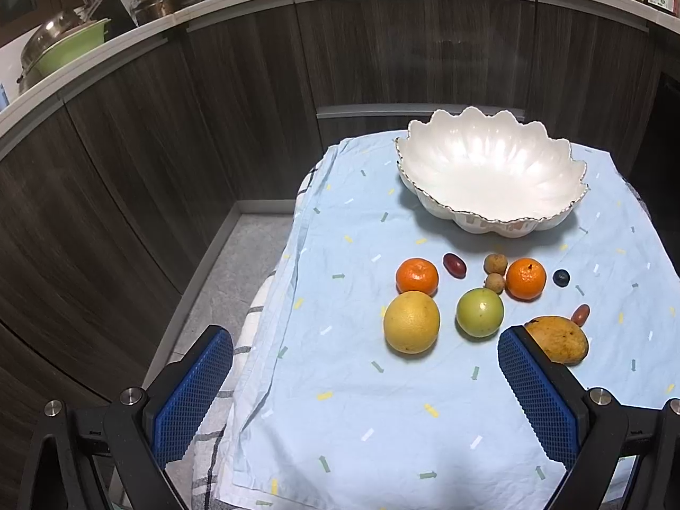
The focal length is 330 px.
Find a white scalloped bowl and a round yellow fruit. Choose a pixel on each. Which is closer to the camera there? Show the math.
White scalloped bowl: at (485, 172), depth ≈ 49.4 cm
Round yellow fruit: at (411, 319), depth ≈ 28.1 cm
Comparison: 28.1 < 49.4
Closer: round yellow fruit
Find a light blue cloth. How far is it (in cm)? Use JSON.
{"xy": [349, 436], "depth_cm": 25.0}
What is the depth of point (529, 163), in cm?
48.3
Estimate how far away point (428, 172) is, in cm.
48.8
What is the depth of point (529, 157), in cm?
48.4
